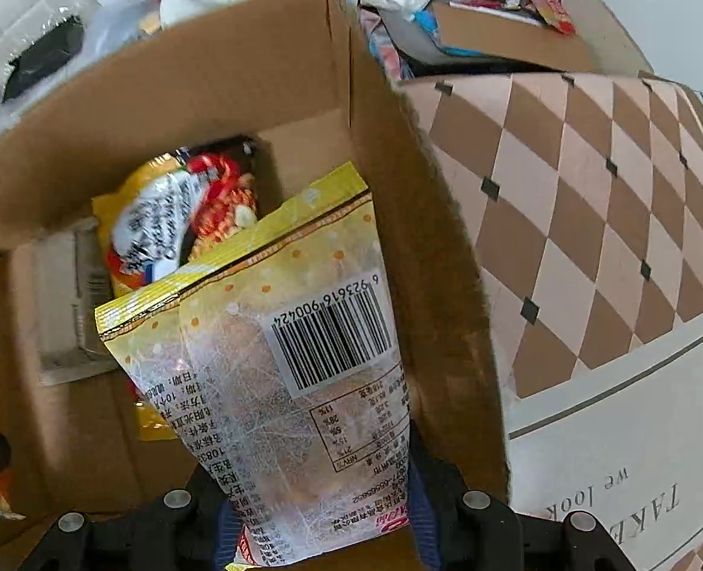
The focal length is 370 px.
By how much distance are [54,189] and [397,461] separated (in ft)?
0.846

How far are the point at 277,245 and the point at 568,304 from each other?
0.214 meters

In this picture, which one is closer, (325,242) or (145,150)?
(325,242)

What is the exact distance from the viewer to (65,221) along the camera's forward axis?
21.9 centimetres

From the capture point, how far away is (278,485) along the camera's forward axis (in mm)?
86

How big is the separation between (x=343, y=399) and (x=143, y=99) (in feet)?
0.586

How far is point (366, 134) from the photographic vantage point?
6.88 inches

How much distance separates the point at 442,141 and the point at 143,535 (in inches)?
9.90

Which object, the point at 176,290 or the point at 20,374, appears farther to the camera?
the point at 20,374

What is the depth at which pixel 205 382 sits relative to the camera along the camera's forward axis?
0.079 m

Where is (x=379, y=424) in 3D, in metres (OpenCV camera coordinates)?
(0.008, 0.036, 0.091)

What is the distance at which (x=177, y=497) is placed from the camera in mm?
70

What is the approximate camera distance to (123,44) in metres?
0.117

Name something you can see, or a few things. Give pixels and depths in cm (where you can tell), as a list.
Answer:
- checkered tablecloth (597, 225): 22.5 cm
- yellow-topped clear snack bag (281, 358)
- noodle packet (172, 214): 18.5 cm

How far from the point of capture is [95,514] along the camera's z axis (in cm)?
19.8

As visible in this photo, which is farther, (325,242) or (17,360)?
(17,360)

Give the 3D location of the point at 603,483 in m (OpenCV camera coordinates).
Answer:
(0.200, 0.143, 0.207)

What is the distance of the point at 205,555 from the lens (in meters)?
0.057
